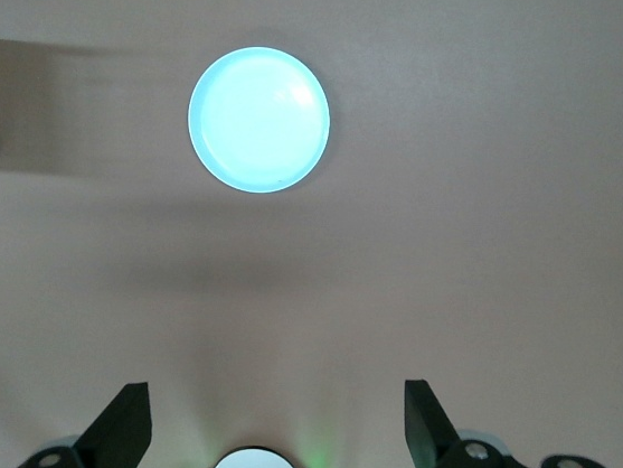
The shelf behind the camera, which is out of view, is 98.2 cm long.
I want to know how far the plate located at (260, 121) is from the camera.
Answer:
It's about 57.0 centimeters away.
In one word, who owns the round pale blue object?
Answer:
Unknown
Please report the distance between the lens and the surface at (379, 29).
Answer:
Maybe 54.6 centimeters.
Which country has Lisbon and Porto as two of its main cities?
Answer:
Portugal
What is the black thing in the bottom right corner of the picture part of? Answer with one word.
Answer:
Gripper
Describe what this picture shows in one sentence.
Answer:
A bright, round, pale blue object sits on a plain grey surface, with black gripper fingers and part of a white round shape along the bottom edge.
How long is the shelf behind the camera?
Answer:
The shelf is 98.2 cm long.
Given the surface at (132, 409) and the surface at (575, 139), return the one closer to the camera.
Answer:
Closer: the surface at (132, 409)
Tell me the distance from the viewpoint to the surface at (596, 225).
Answer:
It's roughly 60.4 centimeters from the lens.
